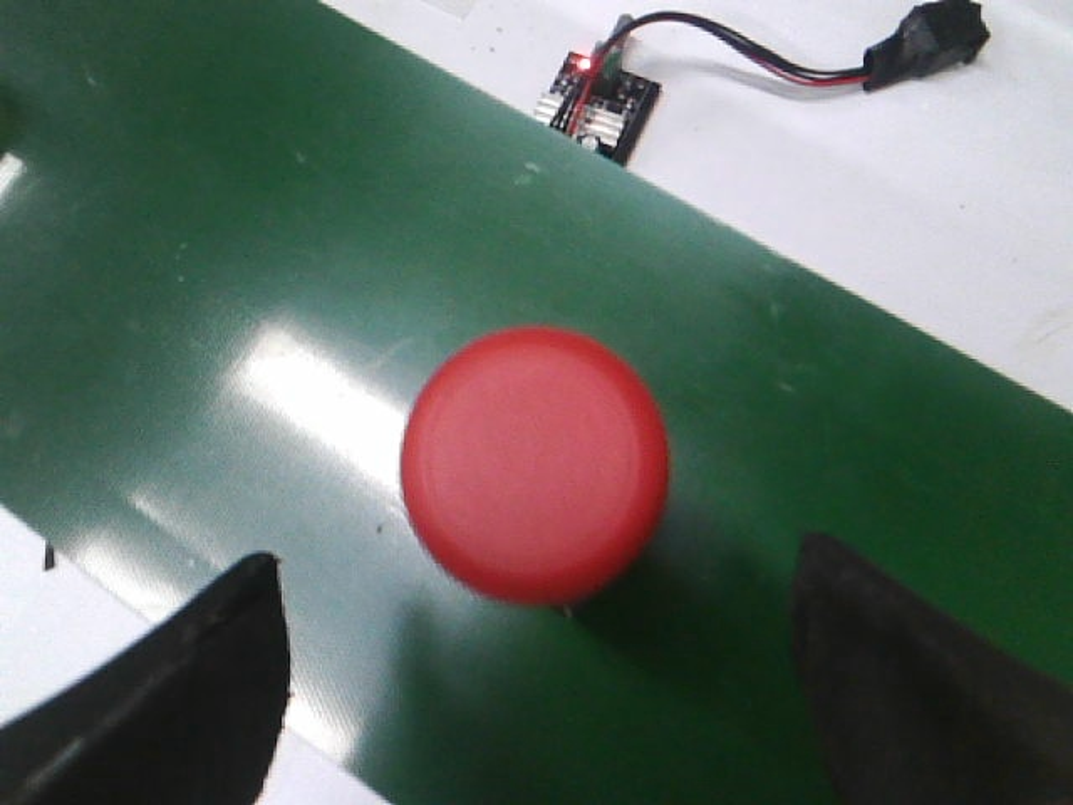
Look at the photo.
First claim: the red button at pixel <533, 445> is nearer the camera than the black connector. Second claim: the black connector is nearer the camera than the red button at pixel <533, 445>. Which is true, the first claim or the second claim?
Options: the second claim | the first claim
the first claim
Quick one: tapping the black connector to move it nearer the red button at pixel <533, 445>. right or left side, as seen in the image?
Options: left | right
right
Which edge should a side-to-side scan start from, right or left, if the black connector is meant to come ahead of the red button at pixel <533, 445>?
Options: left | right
right
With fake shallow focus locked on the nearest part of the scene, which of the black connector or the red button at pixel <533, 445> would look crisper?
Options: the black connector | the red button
the red button
